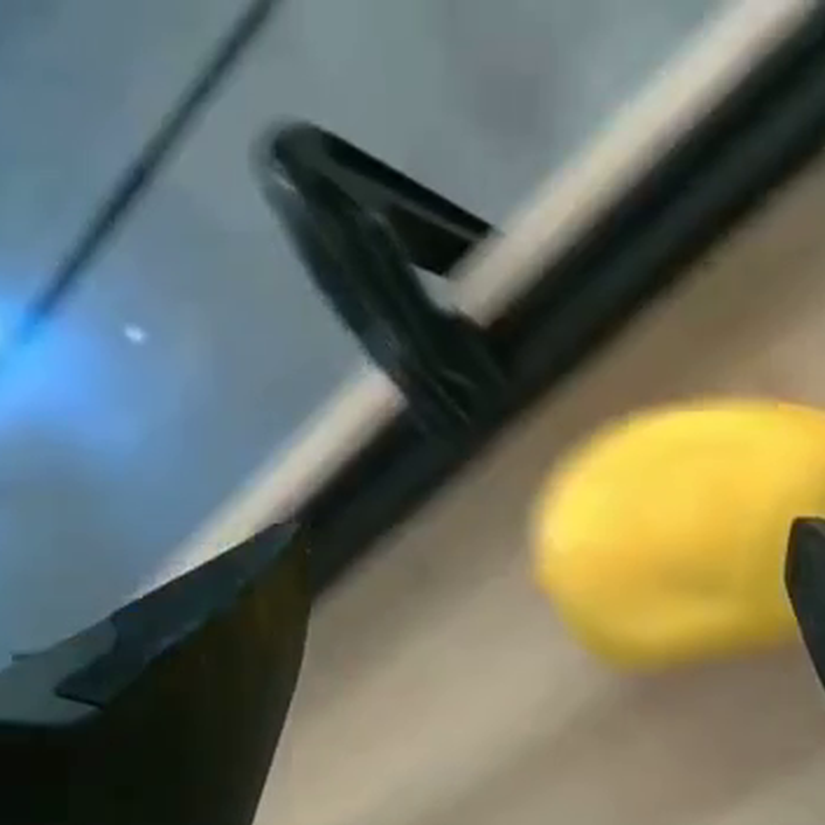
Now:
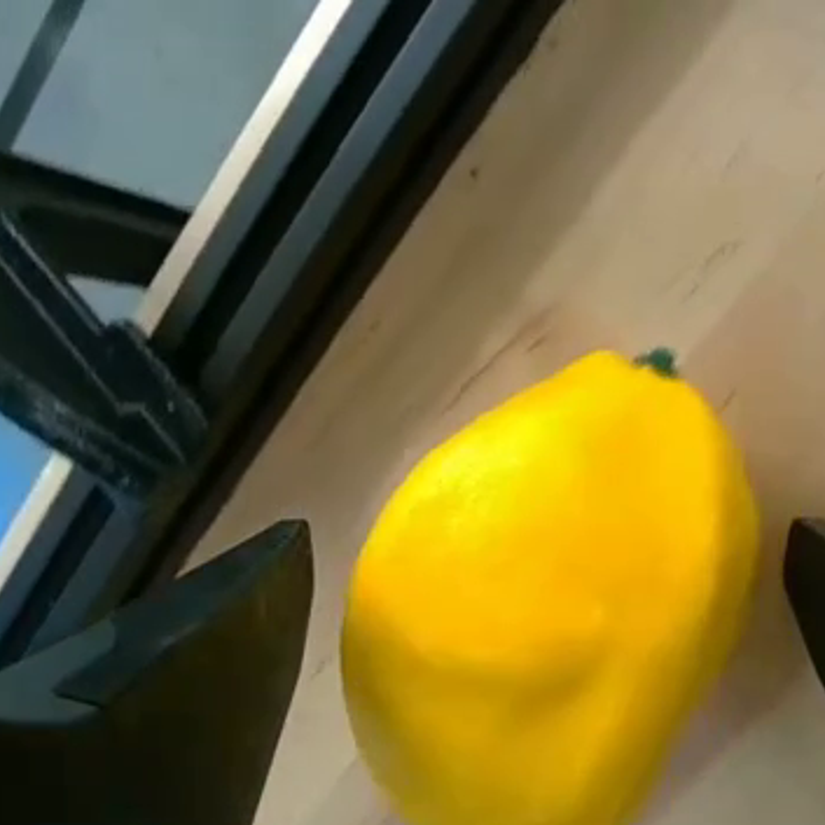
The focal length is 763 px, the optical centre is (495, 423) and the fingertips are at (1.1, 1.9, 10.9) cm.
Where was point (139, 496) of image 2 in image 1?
[447, 439]
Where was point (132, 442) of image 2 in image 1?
[453, 399]
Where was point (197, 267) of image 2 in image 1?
[518, 283]
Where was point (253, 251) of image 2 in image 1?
[562, 281]
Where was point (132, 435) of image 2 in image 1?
[454, 394]
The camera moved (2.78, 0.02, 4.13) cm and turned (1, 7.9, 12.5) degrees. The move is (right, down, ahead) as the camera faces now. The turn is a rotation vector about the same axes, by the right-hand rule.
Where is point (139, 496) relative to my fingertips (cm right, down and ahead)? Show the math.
Match in image 1: (447, 439)
Lens distortion: small
With the camera's turn undone = (447, 439) rotated by (-1, -7.9, -12.5) degrees = (347, 474)
Shift in x = 347 - 139 = 208 px
Pixels from centre = 347 - 495 = -148 px
Depth = (focal length × move right - pixels from centre × move ahead) / shift = (763 × 2.78 - (-148) × 4.13) / 208 = (2121.14 - (-611.24)) / 208 = 2732.38 / 208 = 13.1 cm
Right of the camera = (x - centre x) × depth / focal length = (139 - 495) × 13.1 / 763 = -6.1 cm
Down from the camera = (y - centre y) × depth / focal length = (496 - 423) × 13.1 / 763 = 1.3 cm
Offset = (right, down, depth) - fingertips = (-6.1, 1.3, 13.1) - (1.1, 1.9, 10.9) = (-7.2, -0.6, 2.2) cm
If I closed now, would that point be between the fingertips? no
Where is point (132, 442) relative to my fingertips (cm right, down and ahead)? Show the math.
Match in image 1: (453, 399)
Lens distortion: small
With the camera's turn undone = (453, 399) rotated by (-1, -7.9, -12.5) degrees = (344, 433)
Shift in x = 344 - 132 = 212 px
Pixels from centre = 344 - 495 = -151 px
Depth = (focal length × move right - pixels from centre × move ahead) / shift = (763 × 2.78 - (-151) × 4.13) / 212 = (2121.14 - (-623.63)) / 212 = 2744.77 / 212 = 12.9 cm
Right of the camera = (x - centre x) × depth / focal length = (132 - 495) × 12.9 / 763 = -6.1 cm
Down from the camera = (y - centre y) × depth / focal length = (442 - 423) × 12.9 / 763 = 0.3 cm
Offset = (right, down, depth) - fingertips = (-6.1, 0.3, 12.9) - (1.1, 1.9, 10.9) = (-7.2, -1.6, 2.0) cm
If I closed now, would that point be between the fingertips? no
